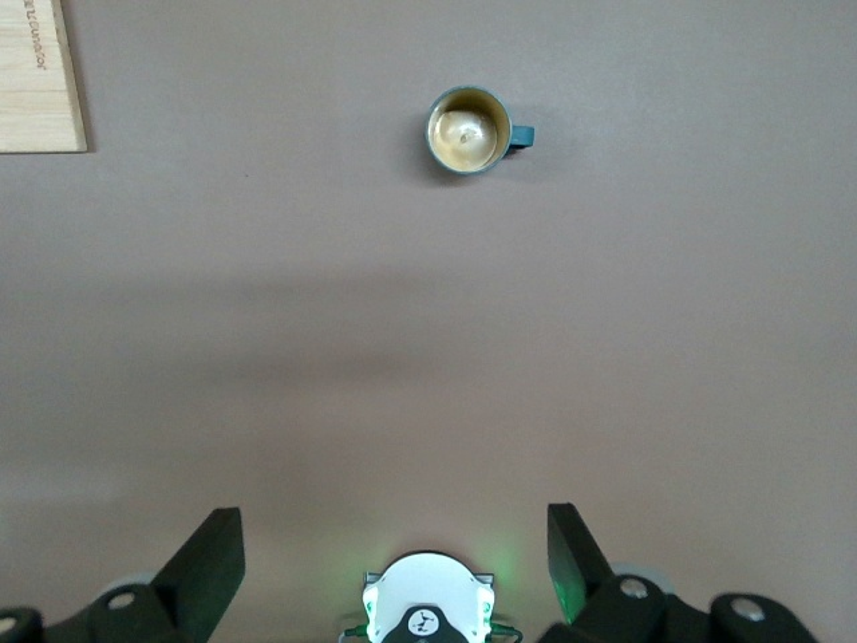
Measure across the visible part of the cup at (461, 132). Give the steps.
Actual size: about 9.1 cm
Edge pixels: (430, 150), (506, 108)
Size in pixels = sqrt((506 - 430)^2 + (150 - 108)^2) = 87 px
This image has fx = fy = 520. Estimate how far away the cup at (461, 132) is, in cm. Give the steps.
Distance = focal length * actual size / size in pixels = 520 * 9.1 / 87 = 54.4 cm
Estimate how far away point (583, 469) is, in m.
0.691
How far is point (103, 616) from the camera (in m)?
0.098
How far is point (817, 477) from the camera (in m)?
0.683
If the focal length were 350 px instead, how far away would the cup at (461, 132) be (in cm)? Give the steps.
Distance = focal length * actual size / size in pixels = 350 * 9.1 / 87 = 36.6 cm
